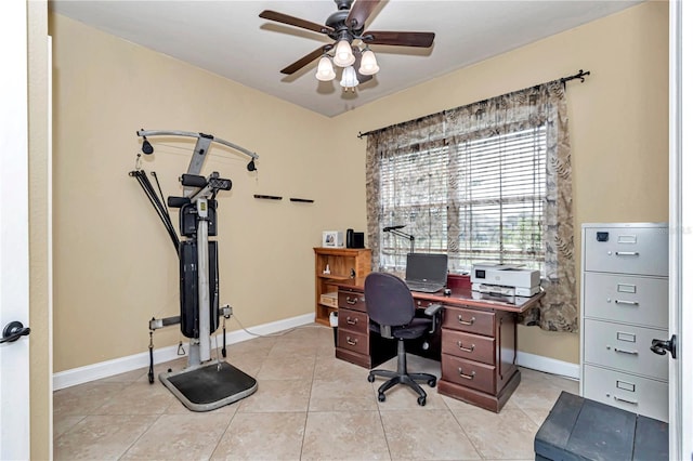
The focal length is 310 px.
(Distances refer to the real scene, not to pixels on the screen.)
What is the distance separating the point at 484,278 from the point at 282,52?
2.77m

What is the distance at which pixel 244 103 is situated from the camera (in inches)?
142

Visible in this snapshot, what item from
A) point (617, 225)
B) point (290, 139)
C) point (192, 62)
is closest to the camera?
point (617, 225)

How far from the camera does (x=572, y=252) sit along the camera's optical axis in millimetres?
2514

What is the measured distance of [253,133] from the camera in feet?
12.1

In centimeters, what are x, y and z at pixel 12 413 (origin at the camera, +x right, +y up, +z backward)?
(-106, -58, -97)

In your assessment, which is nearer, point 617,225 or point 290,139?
point 617,225

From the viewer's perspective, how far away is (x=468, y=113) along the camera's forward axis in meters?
3.07

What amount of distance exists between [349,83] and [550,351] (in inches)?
110

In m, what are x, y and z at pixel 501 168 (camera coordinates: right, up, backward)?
(1.47, 0.59, -2.89)

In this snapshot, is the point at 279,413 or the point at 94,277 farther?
the point at 94,277

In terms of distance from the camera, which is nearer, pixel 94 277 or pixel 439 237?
pixel 94 277

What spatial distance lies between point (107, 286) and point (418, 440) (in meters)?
2.76

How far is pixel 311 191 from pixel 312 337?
6.44 ft

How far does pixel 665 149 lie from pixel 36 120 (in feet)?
11.7

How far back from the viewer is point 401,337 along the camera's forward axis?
2275 mm

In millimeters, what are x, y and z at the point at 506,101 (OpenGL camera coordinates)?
(1481, 1200, -2836)

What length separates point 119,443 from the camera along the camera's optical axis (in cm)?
182

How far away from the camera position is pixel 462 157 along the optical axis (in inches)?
123

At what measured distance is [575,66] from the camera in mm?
2570

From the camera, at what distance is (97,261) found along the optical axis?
262cm

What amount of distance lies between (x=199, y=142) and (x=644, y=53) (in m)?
3.53

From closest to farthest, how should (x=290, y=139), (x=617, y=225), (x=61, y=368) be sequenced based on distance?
1. (x=617, y=225)
2. (x=61, y=368)
3. (x=290, y=139)
